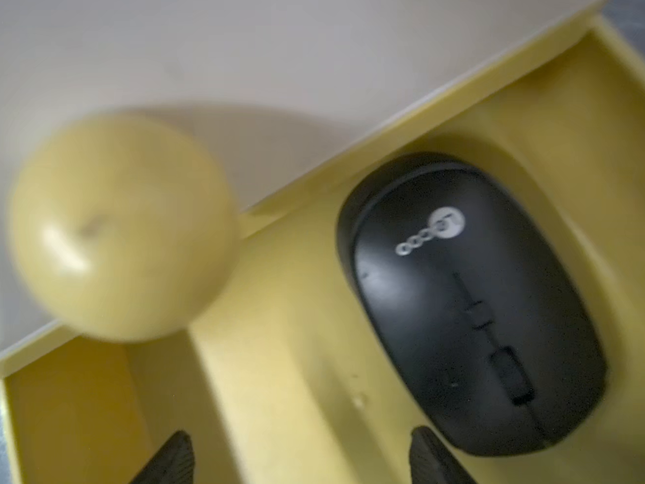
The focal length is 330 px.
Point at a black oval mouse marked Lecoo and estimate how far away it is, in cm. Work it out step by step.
Location: (455, 271)
Edges: (387, 353), (553, 254)
Apparent size = √((553 − 387)² + (353 − 254)²) = 193 px
Physical size ≈ 5.7 cm
Depth = focal length × physical size / apparent size = 330 × 5.7 / 193 = 9.7 cm
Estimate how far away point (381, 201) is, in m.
0.114
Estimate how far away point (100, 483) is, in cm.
11.8
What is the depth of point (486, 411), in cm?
9.9
